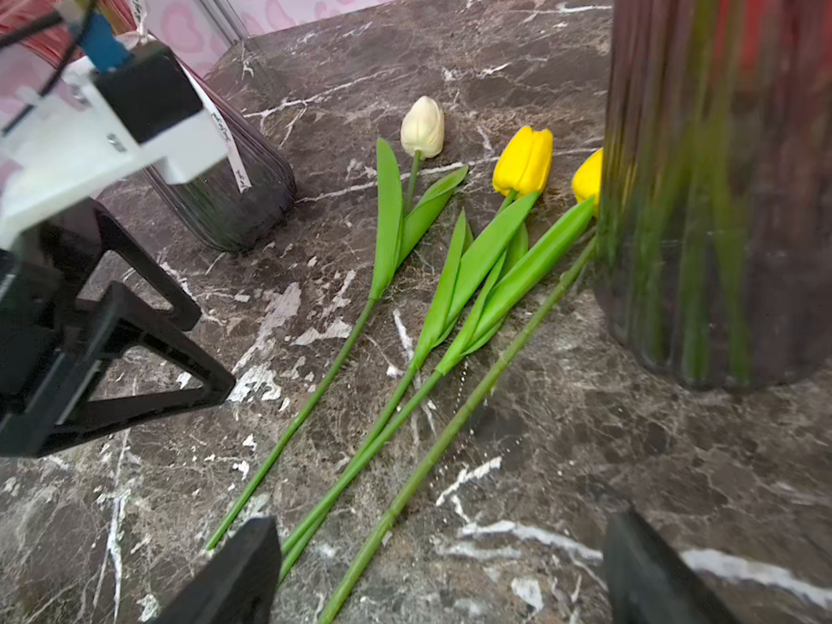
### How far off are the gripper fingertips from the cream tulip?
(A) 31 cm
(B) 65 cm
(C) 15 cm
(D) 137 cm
(A)

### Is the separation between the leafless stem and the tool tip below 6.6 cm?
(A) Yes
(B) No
(B)

